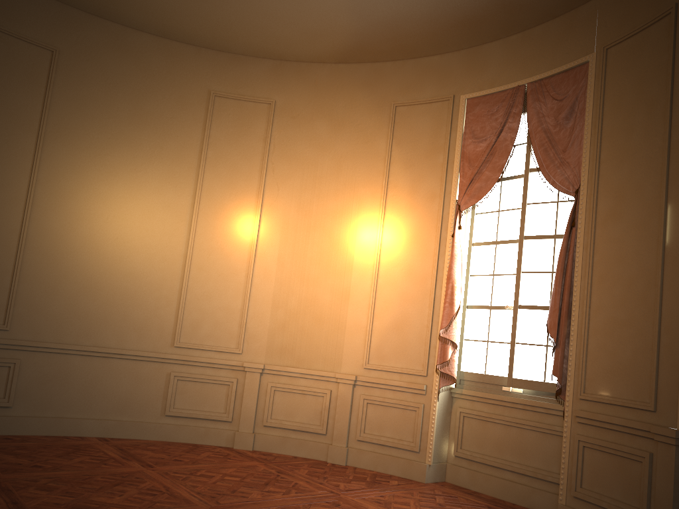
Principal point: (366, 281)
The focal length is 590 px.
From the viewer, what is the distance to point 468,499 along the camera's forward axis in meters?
4.98

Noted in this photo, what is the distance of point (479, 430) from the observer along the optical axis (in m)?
5.42

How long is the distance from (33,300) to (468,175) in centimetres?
437

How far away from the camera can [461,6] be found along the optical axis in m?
5.22

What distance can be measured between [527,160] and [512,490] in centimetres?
291

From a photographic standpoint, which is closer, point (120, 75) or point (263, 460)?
point (263, 460)

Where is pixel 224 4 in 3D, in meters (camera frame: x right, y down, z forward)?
(-1.36, -2.64, 5.62)

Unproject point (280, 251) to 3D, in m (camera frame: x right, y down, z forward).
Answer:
(-0.93, -0.33, 6.34)

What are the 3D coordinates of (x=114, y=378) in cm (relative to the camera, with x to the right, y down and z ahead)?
(-257, 98, 598)

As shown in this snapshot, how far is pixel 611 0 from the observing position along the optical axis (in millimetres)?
4746

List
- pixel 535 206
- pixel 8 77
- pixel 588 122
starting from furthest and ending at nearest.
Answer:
pixel 8 77 > pixel 535 206 > pixel 588 122

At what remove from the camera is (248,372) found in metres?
6.16

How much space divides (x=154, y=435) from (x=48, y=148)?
305cm

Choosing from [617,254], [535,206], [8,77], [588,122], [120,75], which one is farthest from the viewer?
[120,75]

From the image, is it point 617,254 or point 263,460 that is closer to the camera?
point 617,254

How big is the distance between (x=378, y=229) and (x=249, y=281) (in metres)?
1.49

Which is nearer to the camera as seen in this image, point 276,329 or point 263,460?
point 263,460

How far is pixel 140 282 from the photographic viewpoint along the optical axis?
20.1 ft

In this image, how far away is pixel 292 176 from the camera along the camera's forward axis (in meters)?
6.43

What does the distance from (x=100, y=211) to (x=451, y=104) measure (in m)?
3.73

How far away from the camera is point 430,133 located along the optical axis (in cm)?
601

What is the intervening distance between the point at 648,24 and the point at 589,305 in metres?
2.11

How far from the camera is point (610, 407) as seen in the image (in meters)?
4.16
